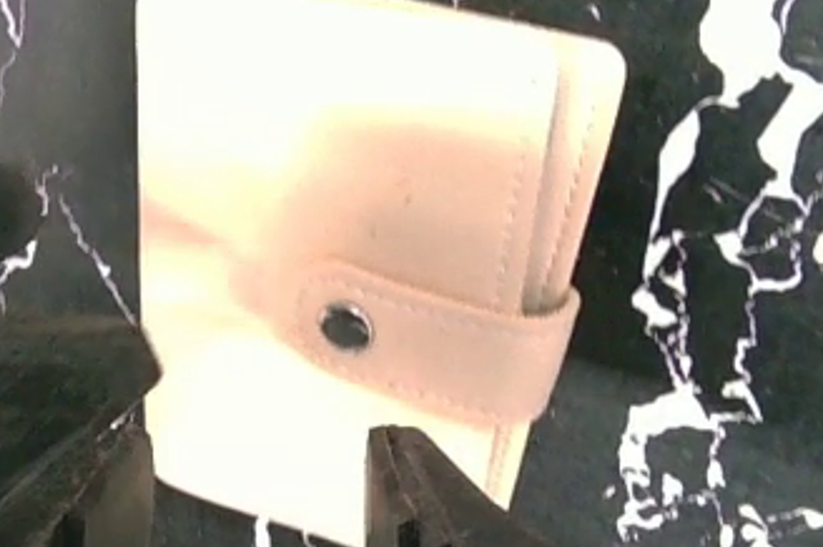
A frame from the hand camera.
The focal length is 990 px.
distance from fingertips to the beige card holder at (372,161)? Distance is 1.9 inches.
